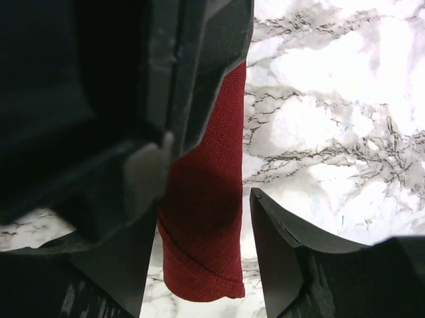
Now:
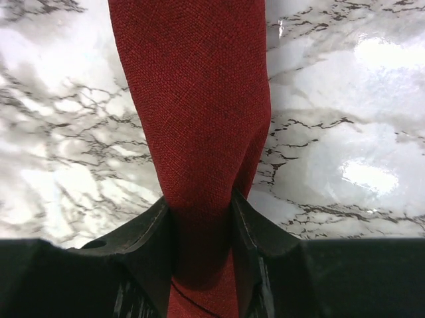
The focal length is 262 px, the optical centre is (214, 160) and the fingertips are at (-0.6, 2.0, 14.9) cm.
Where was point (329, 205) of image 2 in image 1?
[282, 153]
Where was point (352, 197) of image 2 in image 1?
[294, 145]
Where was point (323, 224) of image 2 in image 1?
[277, 168]
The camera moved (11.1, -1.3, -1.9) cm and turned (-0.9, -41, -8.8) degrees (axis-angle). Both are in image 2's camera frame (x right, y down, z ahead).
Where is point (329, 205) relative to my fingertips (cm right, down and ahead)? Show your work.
In image 1: (282, 153)
Lens distortion: small
Without the rotation = (282, 153) rotated by (0.9, 41, 8.8) degrees = (596, 182)
Disparity in x = 596 - 329 = 267 px
Pixels from centre = 596 - 214 = 382 px
Depth = (focal length * move right - pixels from centre * move ahead) / disparity = (262 * 11.1 - 382 * (-1.9)) / 267 = (2908.2 - (-725.8)) / 267 = 3634 / 267 = 13.6 cm
Right of the camera = (x - centre x) * depth / focal length = (329 - 214) * 13.6 / 262 = 6.0 cm
Down from the camera = (y - centre y) * depth / focal length = (205 - 160) * 13.6 / 262 = 2.3 cm
From the fingertips = (right, down, depth) - fingertips = (6.0, 2.3, 13.6) - (-0.6, 2.0, 14.9) = (6.6, 0.3, -1.3) cm
Would closing now pinch that exact spot? no
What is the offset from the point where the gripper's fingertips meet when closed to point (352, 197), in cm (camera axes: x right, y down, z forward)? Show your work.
In image 1: (294, 145)
Lens distortion: small
Without the rotation = (294, 145) rotated by (0.9, 41, 8.8) degrees = (636, 172)
Disparity in x = 636 - 352 = 284 px
Pixels from centre = 636 - 214 = 422 px
Depth = (focal length * move right - pixels from centre * move ahead) / disparity = (262 * 11.1 - 422 * (-1.9)) / 284 = (2908.2 - (-801.8)) / 284 = 3710 / 284 = 13.1 cm
Right of the camera = (x - centre x) * depth / focal length = (352 - 214) * 13.1 / 262 = 6.9 cm
Down from the camera = (y - centre y) * depth / focal length = (197 - 160) * 13.1 / 262 = 1.8 cm
From the fingertips = (right, down, depth) - fingertips = (6.9, 1.8, 13.1) - (-0.6, 2.0, 14.9) = (7.5, -0.2, -1.8) cm
Would closing now pinch that exact spot? no
